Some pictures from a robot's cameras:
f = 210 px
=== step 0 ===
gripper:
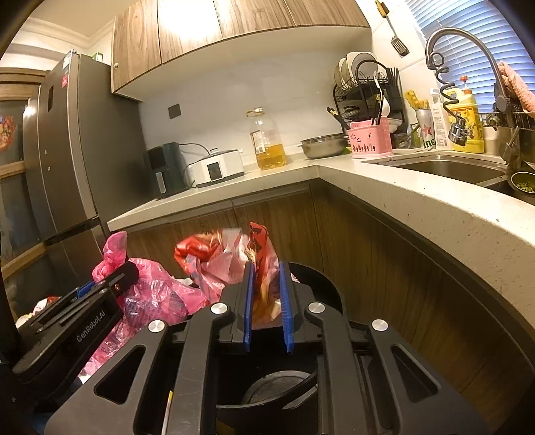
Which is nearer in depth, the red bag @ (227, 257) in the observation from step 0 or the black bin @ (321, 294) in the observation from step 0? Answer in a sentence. It looks like the red bag is nearer.
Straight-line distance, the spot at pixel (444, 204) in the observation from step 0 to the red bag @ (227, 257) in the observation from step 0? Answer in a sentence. I get 7.6 in.
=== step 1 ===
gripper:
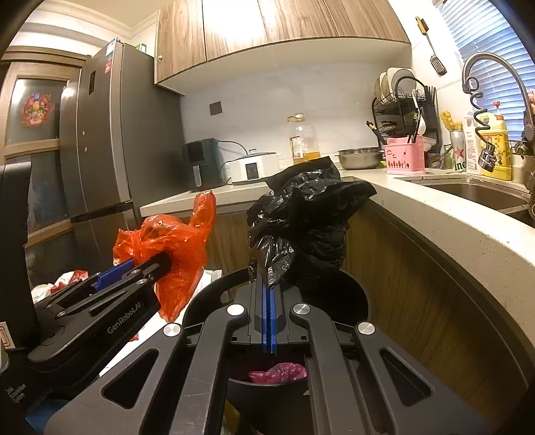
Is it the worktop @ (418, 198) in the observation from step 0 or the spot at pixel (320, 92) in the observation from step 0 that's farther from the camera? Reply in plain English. The spot at pixel (320, 92) in the observation from step 0, I'd say.
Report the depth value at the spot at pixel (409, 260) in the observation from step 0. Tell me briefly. Approximately 10.2 in.
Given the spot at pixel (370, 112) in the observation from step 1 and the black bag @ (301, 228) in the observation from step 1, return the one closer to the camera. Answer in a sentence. Pretty sure it's the black bag @ (301, 228) in the observation from step 1.
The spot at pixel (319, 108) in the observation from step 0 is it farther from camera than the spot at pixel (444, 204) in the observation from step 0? Yes.
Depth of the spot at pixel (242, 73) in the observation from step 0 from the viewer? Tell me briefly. Depth: 43.1 in.
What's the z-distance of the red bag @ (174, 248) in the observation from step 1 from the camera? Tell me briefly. Roughly 6.2 in from the viewpoint.
